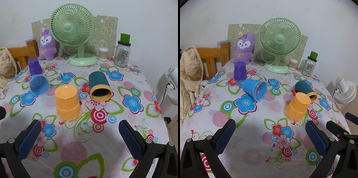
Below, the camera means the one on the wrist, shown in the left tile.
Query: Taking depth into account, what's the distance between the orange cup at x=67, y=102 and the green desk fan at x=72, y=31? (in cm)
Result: My estimate is 31.1 cm.
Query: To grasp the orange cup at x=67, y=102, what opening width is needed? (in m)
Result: The orange cup at x=67, y=102: about 0.058 m.
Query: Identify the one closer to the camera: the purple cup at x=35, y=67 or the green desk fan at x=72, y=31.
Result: It looks like the green desk fan is nearer.
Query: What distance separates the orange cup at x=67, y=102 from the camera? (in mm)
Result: 206 mm.
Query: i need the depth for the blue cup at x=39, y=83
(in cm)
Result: It's 34.8 cm away.
